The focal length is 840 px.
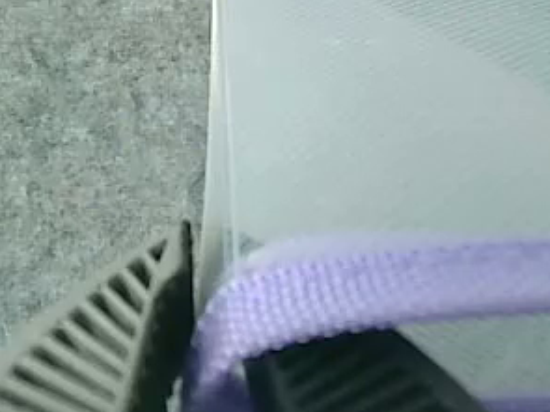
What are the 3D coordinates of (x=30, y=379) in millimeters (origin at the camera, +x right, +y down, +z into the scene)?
(-27, 19, 97)

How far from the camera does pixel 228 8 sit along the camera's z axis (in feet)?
0.862

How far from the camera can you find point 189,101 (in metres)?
0.267

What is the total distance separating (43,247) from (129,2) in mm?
88

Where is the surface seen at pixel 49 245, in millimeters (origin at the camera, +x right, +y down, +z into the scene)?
(-68, 12, 254)

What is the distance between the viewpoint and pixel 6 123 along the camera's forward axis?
267 mm

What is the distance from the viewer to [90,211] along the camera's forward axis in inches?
10.13

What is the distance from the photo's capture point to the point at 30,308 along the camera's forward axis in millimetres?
248

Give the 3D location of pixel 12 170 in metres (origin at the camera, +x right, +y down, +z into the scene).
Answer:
(-0.082, -0.011, 0.262)

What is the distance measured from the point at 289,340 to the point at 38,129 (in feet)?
0.603

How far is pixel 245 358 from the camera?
10.9 centimetres

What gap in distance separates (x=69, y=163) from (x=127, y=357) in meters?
0.171

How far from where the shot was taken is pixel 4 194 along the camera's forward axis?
0.853 ft

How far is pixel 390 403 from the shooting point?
0.095 meters

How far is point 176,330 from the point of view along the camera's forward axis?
0.117m

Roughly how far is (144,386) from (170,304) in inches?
0.70
